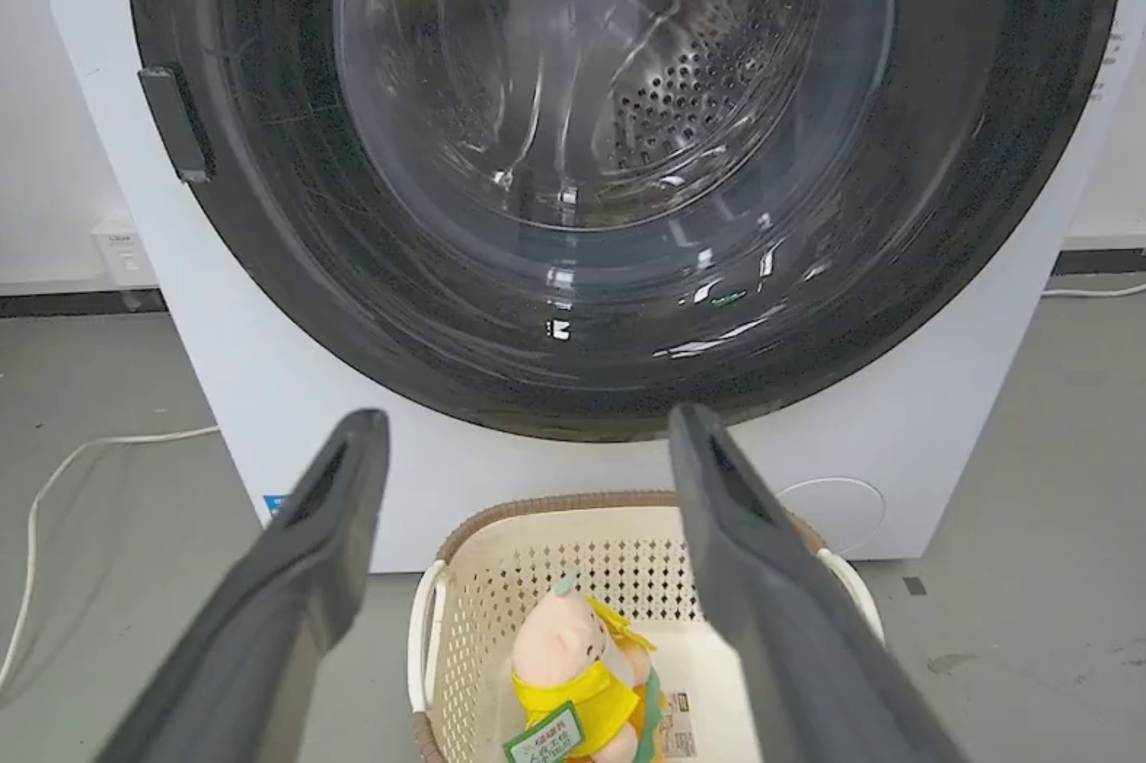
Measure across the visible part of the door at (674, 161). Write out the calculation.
Physical size ≈ 47.4 cm
Edges: (171, 161), (1057, 161)
Size in the image = 1057 − 171 = 886 px
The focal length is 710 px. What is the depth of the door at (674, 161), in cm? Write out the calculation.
Distance from the camera = focal length × physical size ÷ size in the image = 710 × 47.4 ÷ 886 = 38.0 cm
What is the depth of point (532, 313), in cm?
47.6
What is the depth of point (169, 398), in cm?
97.9
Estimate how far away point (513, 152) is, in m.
0.469
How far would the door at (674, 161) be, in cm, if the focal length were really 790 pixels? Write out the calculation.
Distance from the camera = focal length × physical size ÷ size in the image = 790 × 47.4 ÷ 886 = 42.3 cm
